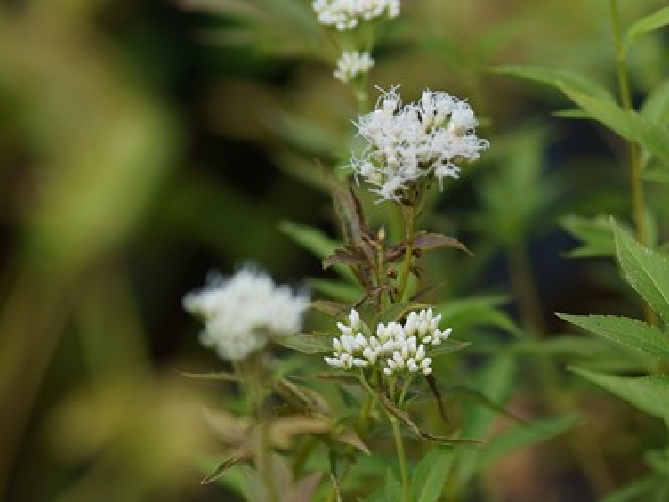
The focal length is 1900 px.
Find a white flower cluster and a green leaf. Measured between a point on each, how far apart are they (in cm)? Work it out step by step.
White flower cluster: pixel (415, 141), depth ≈ 48.5 cm
Green leaf: pixel (660, 287), depth ≈ 49.1 cm
Offset across the image ≈ 7.4 cm
Depth offset = 49.1 - 48.5 = 0.6 cm
Total distance = √(offset across the image² + depth offset²) = √(7.4² + 0.6²) = 7.4 cm
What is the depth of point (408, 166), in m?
0.48
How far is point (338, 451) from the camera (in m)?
0.52
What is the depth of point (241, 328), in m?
0.47
